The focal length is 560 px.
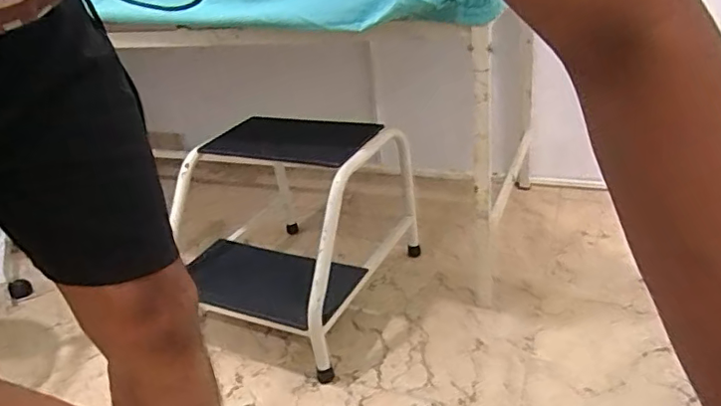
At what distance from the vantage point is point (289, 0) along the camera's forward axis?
3.305 feet

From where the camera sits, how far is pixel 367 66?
1.68 metres

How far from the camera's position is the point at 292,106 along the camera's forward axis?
5.775 ft

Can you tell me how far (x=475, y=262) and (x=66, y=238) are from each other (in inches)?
38.98

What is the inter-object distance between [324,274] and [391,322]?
25.5 cm

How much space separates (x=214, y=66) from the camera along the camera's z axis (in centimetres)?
169.7

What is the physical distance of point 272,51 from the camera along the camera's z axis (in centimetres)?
174.9

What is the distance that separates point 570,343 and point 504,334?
125mm

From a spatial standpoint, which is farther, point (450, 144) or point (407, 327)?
point (450, 144)

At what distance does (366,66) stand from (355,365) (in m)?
0.94

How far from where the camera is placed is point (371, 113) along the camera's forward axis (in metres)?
1.70

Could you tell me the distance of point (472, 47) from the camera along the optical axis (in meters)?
0.94

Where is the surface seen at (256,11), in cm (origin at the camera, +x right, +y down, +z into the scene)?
(-19.3, -35.6, 103.7)

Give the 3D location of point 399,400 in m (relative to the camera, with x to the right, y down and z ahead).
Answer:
(0.071, 0.357, 1.008)

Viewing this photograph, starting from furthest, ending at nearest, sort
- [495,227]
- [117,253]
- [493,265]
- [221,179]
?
[221,179] > [495,227] > [493,265] > [117,253]

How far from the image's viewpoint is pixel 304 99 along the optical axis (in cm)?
175.5

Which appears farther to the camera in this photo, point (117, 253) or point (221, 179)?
point (221, 179)

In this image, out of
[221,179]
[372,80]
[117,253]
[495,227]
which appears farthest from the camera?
[221,179]

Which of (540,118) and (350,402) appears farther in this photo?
(540,118)

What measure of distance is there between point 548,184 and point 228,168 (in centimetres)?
108.1

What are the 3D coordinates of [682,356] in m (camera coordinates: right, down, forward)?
(0.165, 0.079, 0.287)

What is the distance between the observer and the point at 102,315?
52.6cm

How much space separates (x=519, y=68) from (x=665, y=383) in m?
0.90
